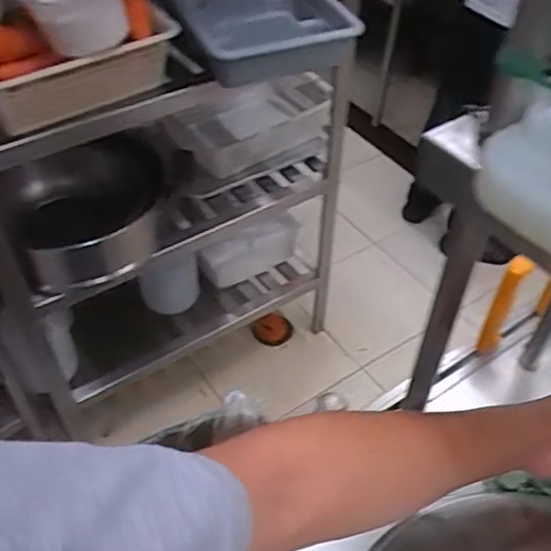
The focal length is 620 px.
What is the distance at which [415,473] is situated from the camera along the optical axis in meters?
0.439

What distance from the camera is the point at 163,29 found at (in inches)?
41.12

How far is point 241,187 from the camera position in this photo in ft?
5.149

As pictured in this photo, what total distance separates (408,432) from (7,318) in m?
1.047

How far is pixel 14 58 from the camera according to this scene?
1006 mm

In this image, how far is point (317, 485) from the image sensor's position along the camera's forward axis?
1.306 feet

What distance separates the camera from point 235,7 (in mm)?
1264

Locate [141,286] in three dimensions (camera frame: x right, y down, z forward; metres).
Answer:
(-0.362, 0.035, 1.710)

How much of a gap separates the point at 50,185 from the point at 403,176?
1.654 meters

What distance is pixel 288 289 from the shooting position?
1.831 metres

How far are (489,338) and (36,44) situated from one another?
791 millimetres

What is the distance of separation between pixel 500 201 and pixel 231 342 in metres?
1.681

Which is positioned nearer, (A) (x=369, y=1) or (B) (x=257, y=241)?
(B) (x=257, y=241)

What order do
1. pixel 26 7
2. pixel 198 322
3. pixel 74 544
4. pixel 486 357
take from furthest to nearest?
pixel 198 322 → pixel 26 7 → pixel 486 357 → pixel 74 544

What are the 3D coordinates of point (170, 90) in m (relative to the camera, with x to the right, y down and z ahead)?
(-0.184, -0.323, 1.161)

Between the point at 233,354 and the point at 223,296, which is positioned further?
the point at 233,354

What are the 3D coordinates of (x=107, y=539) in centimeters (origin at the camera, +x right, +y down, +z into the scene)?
(-7.0, 11.0, 25.1)

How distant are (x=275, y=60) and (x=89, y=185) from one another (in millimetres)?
650

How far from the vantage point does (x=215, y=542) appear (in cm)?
30.5

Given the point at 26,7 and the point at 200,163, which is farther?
the point at 200,163

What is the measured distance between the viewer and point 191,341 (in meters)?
1.702

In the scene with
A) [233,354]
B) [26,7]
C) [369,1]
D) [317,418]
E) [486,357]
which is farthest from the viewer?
[369,1]

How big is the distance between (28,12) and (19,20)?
0.156ft
